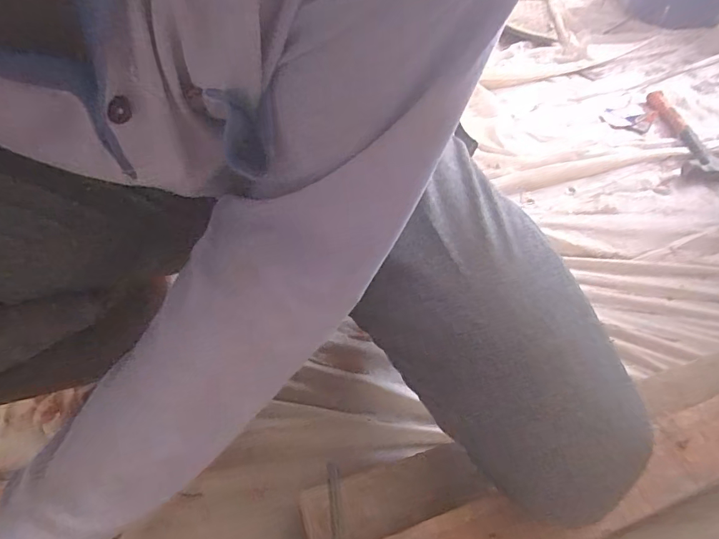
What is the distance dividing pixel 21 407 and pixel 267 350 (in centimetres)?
36.6

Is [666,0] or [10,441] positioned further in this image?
[666,0]

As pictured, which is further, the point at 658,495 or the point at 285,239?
the point at 658,495

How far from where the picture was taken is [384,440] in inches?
17.63

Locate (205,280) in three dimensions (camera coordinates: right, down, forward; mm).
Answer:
(-91, 7, 275)

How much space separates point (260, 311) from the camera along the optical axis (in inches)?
10.54

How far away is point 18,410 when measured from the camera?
477mm

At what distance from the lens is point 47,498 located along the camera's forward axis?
27.1cm

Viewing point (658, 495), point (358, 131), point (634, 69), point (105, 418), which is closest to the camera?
point (358, 131)

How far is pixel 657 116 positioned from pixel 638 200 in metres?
0.24

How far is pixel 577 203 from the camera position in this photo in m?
0.72

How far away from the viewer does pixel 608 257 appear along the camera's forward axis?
638 mm

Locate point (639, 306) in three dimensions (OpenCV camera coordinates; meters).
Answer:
(0.386, 0.052, 0.592)

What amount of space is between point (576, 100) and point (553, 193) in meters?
0.32

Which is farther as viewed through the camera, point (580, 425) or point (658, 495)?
point (658, 495)

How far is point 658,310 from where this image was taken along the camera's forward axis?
0.57m

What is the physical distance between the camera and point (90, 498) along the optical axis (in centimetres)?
27.1

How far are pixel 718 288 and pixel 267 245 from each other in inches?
25.38

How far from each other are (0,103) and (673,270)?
74.0 cm

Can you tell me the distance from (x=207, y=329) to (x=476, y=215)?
19.3cm

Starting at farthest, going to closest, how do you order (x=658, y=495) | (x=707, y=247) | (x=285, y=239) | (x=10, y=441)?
1. (x=707, y=247)
2. (x=10, y=441)
3. (x=658, y=495)
4. (x=285, y=239)

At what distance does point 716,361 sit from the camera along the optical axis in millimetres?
486

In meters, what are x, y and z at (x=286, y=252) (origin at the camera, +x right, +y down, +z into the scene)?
(-0.040, -0.008, 0.256)
